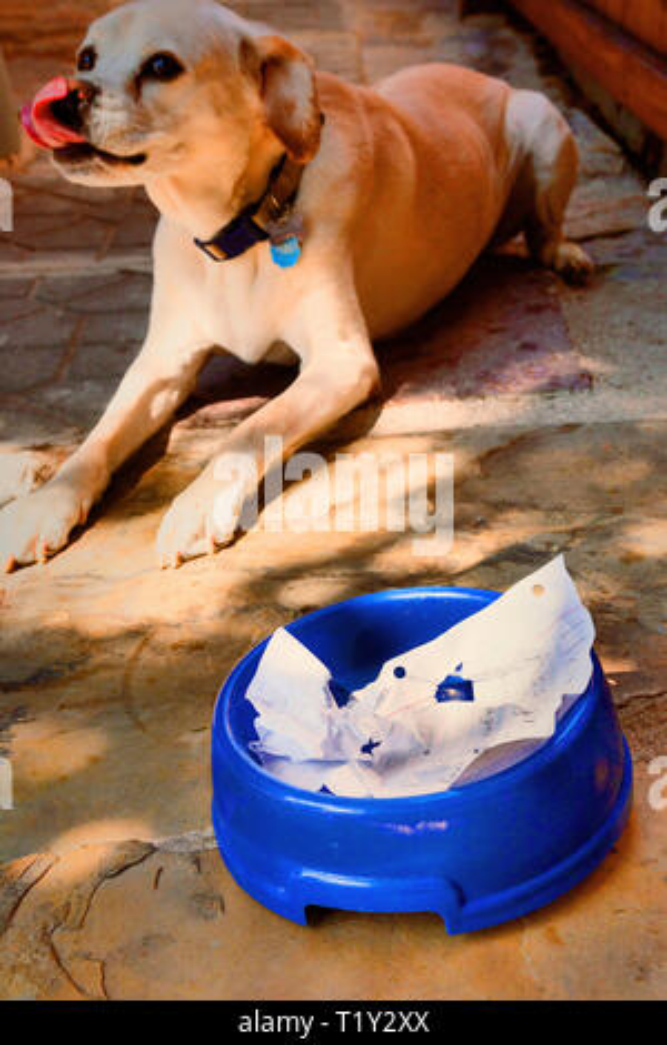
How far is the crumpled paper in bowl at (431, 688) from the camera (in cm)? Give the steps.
Edge pixels: (250, 745), (593, 653)
Physical span ≈ 23.7 cm
Span in pixels = √((593 - 250)² + (745 - 653)²) = 355 px
Focal length ≈ 2750 px
Distance = focal length · physical span / span in pixels = 2750 · 23.7 / 355 = 183.6 cm
